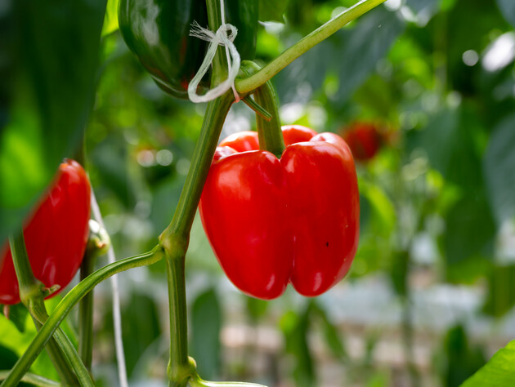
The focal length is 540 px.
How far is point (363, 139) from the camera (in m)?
1.239
